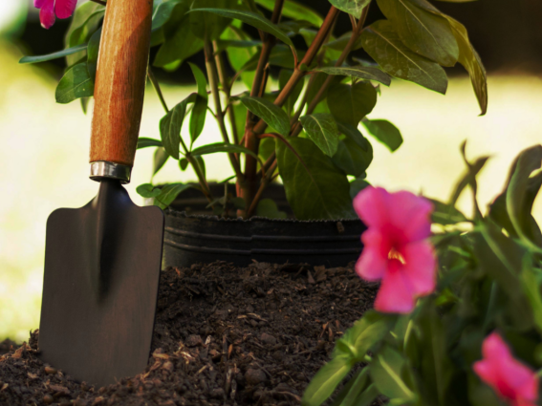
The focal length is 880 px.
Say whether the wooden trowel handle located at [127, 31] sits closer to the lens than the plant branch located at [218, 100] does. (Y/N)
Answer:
Y
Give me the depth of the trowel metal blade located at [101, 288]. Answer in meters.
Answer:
0.465 m
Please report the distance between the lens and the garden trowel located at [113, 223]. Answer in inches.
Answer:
18.6 in
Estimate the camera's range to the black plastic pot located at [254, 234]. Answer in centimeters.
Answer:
49.3 cm
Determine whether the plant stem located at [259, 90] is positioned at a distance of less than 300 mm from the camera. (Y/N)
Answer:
N
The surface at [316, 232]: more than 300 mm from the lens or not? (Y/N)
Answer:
Y
